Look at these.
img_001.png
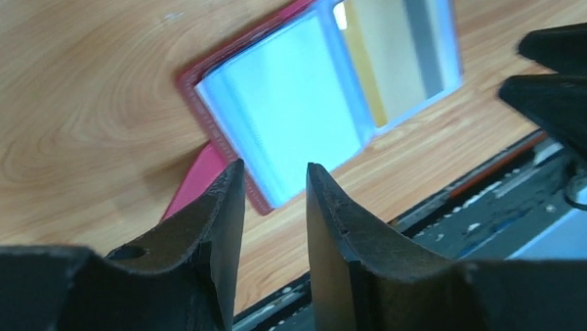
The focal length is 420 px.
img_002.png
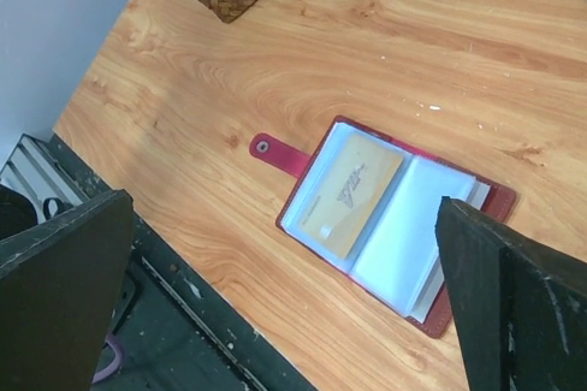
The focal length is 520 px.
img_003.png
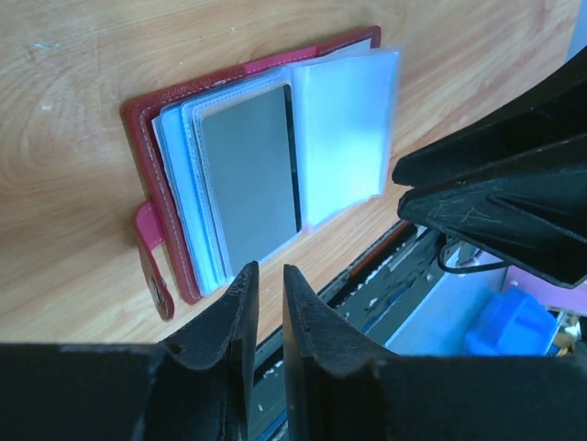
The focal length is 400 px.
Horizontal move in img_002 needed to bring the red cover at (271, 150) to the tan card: right.
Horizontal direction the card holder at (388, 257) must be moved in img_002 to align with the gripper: left.
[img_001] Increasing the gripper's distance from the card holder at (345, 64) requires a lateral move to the left.
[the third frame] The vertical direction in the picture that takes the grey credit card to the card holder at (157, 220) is down.
